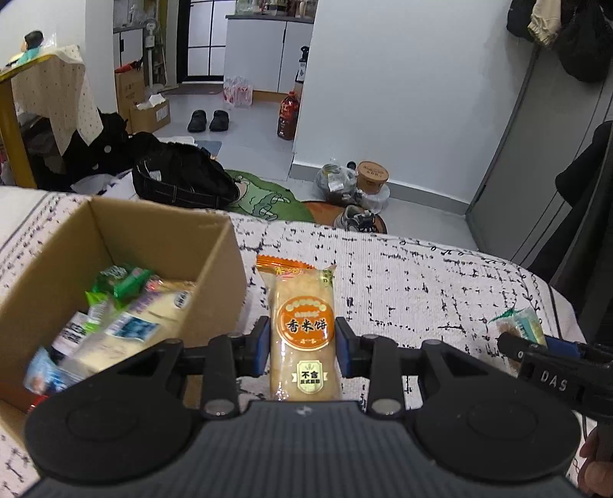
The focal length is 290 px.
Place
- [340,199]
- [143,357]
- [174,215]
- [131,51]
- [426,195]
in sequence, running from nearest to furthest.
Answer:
[143,357], [174,215], [340,199], [426,195], [131,51]

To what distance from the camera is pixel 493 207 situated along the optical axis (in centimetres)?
107.8

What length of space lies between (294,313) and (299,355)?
2.2 centimetres

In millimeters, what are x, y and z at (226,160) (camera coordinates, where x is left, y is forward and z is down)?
(389, 1357, -481)

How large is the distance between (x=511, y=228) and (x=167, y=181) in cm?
130.5

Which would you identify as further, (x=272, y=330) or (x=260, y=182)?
(x=260, y=182)

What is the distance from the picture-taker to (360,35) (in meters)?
0.834

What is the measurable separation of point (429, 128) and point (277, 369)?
1.244m

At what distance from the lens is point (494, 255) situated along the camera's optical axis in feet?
3.381

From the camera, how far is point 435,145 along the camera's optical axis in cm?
110.9

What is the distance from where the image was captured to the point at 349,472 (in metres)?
0.040

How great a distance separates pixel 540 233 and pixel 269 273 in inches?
41.56

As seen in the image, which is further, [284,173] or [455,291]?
[284,173]

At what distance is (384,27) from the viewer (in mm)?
791

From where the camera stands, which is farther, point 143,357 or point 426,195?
point 426,195

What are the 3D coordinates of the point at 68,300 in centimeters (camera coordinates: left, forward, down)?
(21.1, 18.8, 4.1)

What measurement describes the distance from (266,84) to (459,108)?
165.5 centimetres

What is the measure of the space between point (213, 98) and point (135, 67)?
0.898 meters

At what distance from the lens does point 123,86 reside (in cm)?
124.2

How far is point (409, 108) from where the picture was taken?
1017mm

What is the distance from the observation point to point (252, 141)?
1.530 metres

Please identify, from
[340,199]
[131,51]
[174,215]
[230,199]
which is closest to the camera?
[174,215]

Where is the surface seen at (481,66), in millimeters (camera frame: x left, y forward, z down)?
(-727, 798, -774)
